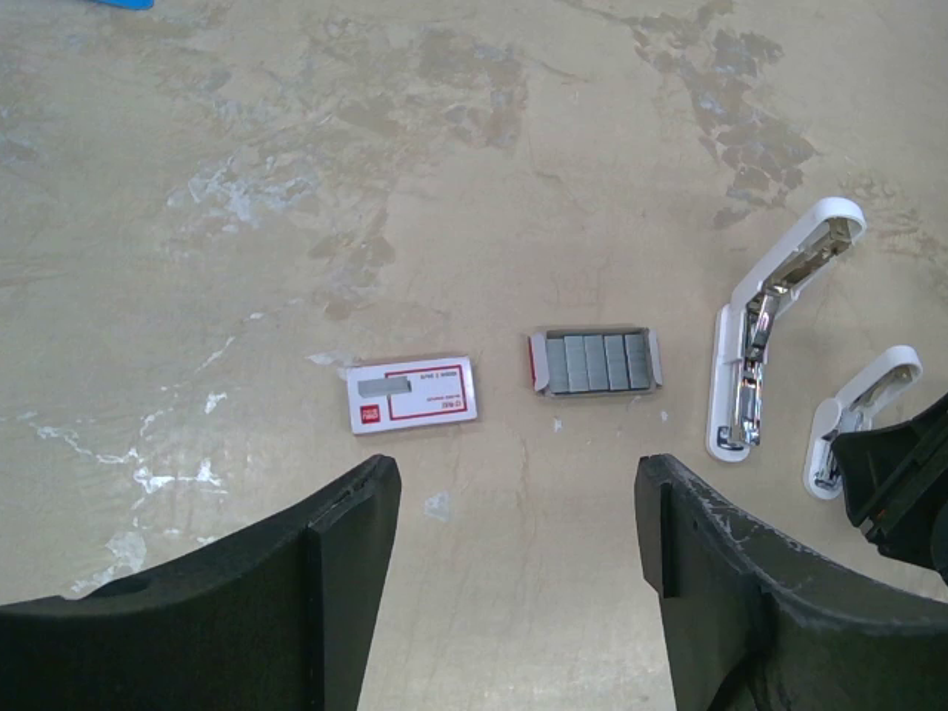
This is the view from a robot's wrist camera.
Please estimate the real-world length of the red-and-white box at <412, 393>, taking its longest visible dimension.
A: 3.4 centimetres B: 1.8 centimetres C: 6.7 centimetres D: 0.9 centimetres
=> C
What width must the gripper clear to close on the red-and-white box at <412, 393>?
A: 6.2 centimetres B: 3.6 centimetres
=> B
For this image, determine the depth of the small grey block at <634, 341>.
A: 25.8 centimetres B: 40.6 centimetres
=> B
The small grey block at <634, 341> is how far from the red-and-white box at <412, 393>?
A: 14.3 centimetres B: 6.8 centimetres C: 30.1 centimetres D: 3.2 centimetres
=> A
